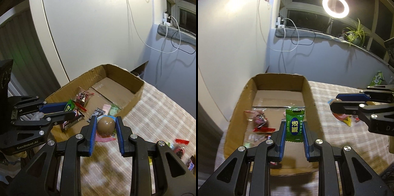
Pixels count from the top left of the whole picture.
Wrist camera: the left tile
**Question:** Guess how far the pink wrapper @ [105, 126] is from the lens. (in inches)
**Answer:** 4.4 in from the camera.

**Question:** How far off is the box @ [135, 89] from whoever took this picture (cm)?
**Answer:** Close to 26.8 cm.

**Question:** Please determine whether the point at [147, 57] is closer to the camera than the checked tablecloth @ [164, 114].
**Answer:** no

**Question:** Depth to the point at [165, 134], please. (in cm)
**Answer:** Around 18.2 cm.

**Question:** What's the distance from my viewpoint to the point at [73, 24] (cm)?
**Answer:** Approximately 22.3 cm.

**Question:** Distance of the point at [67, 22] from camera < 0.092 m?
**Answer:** no

